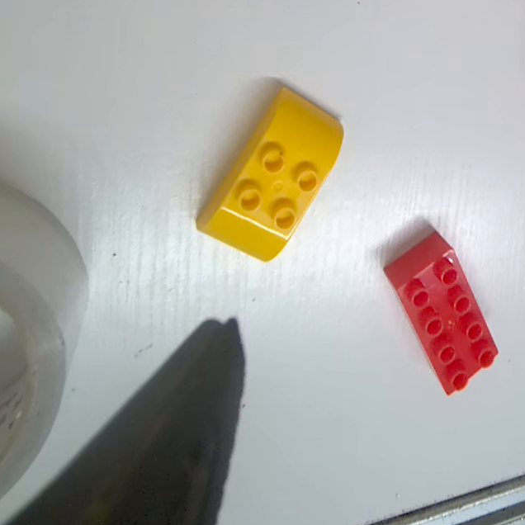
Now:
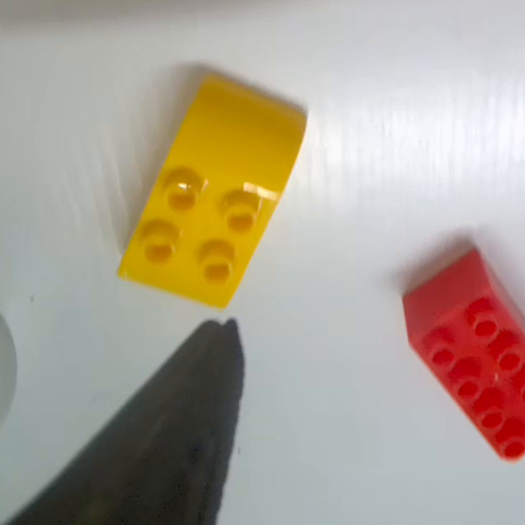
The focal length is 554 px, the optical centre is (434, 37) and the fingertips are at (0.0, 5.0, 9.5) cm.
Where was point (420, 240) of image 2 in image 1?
[402, 222]
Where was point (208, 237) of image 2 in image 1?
[280, 196]
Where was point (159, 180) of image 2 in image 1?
[257, 150]
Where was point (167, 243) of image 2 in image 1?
[256, 195]
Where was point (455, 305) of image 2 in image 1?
[427, 263]
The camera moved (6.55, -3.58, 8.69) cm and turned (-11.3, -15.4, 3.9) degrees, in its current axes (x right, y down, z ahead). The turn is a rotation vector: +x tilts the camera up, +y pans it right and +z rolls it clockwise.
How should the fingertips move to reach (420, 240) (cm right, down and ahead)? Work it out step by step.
Match in image 1: (402, 222)
Lens distortion: small
Without the rotation = (402, 222) rotated by (11.3, 15.4, -3.9) degrees = (560, 106)
Shift in x = 560 - 420 = 140 px
Pixels from centre = 560 - 434 = 126 px
Depth = (focal length * move right - pixels from centre * move ahead) / shift = (554 * 6.55 - 126 * 8.69) / 140 = (3628.7 - 1094.94) / 140 = 2533.76 / 140 = 18.1 cm
Right of the camera ≈ -0.4 cm
Down from the camera ≈ 6.2 cm
Offset = (right, down, depth) - fingertips = (-0.4, 6.2, 18.1) - (0.0, 5.0, 9.5) = (-0.4, 1.2, 8.6) cm
Between the fingers? no
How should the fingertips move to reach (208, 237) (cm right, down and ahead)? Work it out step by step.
Match in image 1: (280, 196)
Lens distortion: small
Without the rotation = (280, 196) rotated by (11.3, 15.4, -3.9) degrees = (442, 83)
Shift in x = 442 - 208 = 234 px
Pixels from centre = 442 - 434 = 8 px
Depth = (focal length * move right - pixels from centre * move ahead) / shift = (554 * 6.55 - 8 * 8.69) / 234 = (3628.7 - 69.52) / 234 = 3559.18 / 234 = 15.2 cm
Right of the camera ≈ -6.2 cm
Down from the camera ≈ 5.2 cm
Offset = (right, down, depth) - fingertips = (-6.2, 5.2, 15.2) - (0.0, 5.0, 9.5) = (-6.2, 0.2, 5.7) cm
Between the fingers? no
